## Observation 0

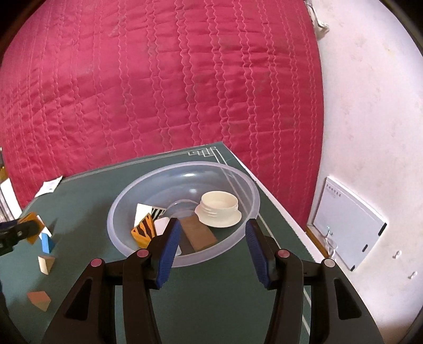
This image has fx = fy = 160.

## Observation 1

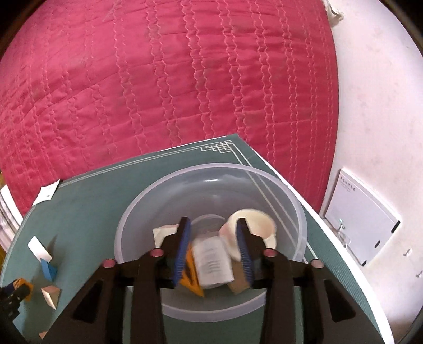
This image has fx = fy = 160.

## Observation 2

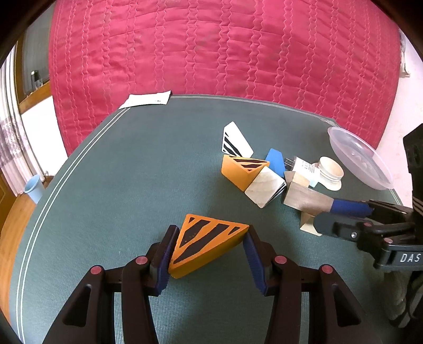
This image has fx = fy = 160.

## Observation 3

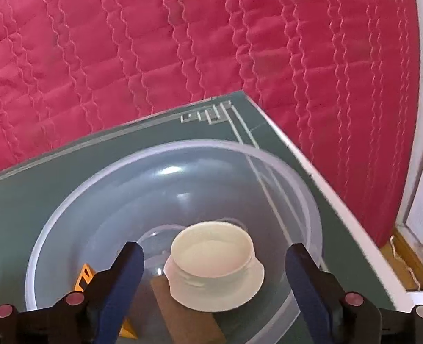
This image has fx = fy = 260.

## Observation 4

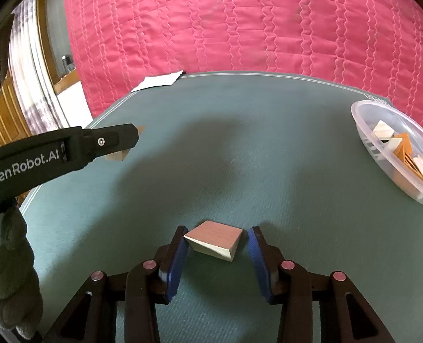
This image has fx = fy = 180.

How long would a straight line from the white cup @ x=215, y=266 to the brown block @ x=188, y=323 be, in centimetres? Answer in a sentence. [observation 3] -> The actual distance between the white cup @ x=215, y=266 and the brown block @ x=188, y=323 is close to 3.8 cm.
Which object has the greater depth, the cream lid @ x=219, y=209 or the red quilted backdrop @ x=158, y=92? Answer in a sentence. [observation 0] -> Between the cream lid @ x=219, y=209 and the red quilted backdrop @ x=158, y=92, the one lying at greater depth is the red quilted backdrop.
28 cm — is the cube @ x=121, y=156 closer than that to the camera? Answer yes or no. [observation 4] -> Yes
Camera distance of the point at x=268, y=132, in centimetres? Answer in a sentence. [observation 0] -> The point at x=268, y=132 lies at roughly 55.4 cm from the camera.
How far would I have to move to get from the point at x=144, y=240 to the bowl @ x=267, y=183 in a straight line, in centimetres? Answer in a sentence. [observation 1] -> A string stretched from the point at x=144, y=240 to the bowl @ x=267, y=183 would measure 18.5 cm.
